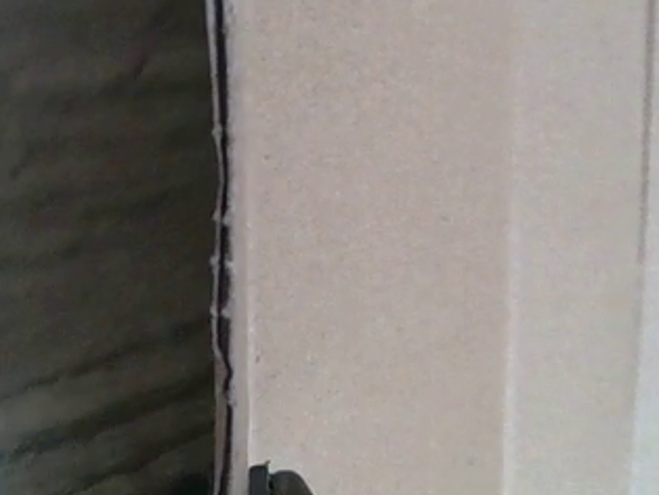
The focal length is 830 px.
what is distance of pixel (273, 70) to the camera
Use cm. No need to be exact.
11
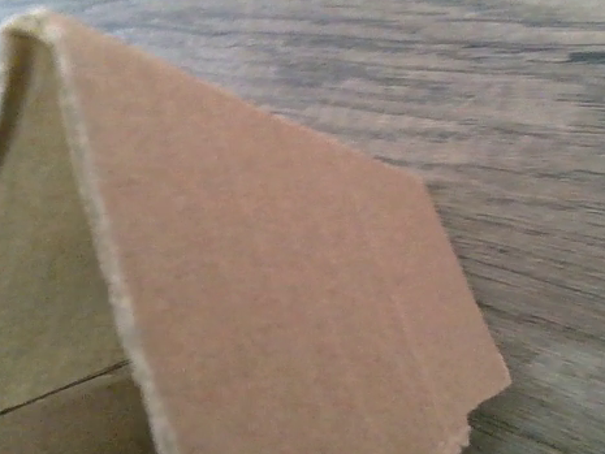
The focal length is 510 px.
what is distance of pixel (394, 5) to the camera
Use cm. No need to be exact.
12
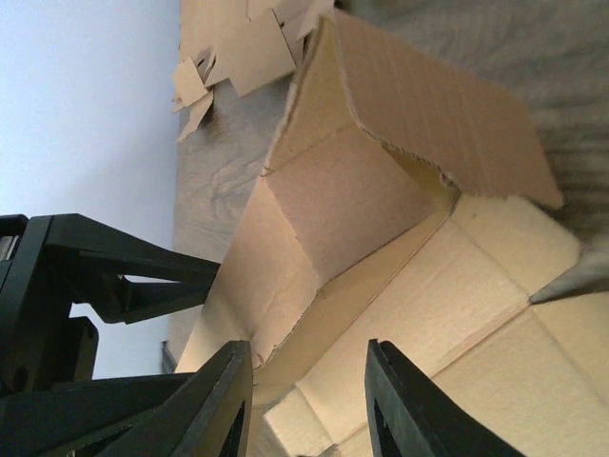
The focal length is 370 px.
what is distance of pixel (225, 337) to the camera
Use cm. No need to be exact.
16
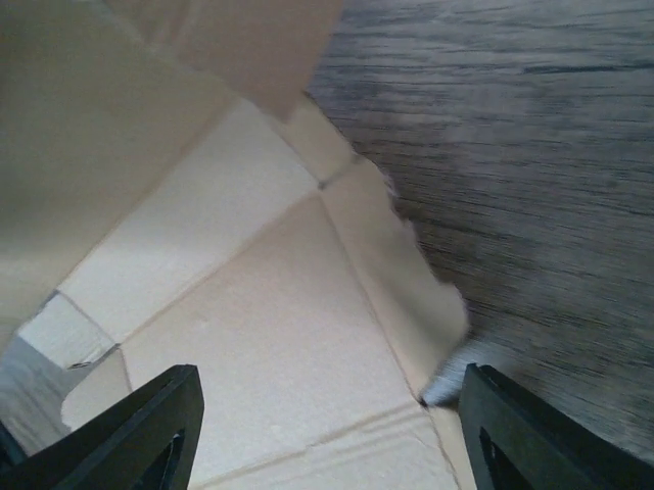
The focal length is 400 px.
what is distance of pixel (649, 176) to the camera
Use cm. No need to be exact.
11
